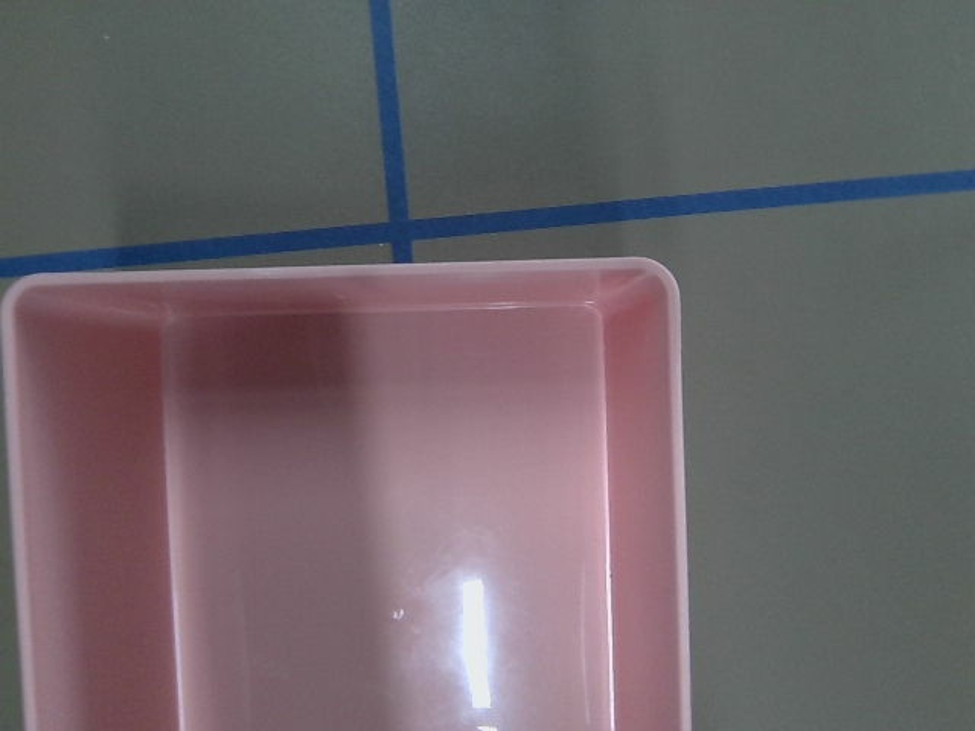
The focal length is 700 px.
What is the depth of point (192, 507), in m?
0.353
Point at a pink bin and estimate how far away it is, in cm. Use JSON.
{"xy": [370, 498], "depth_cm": 35.2}
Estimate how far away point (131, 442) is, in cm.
32.5
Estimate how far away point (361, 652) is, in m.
0.355
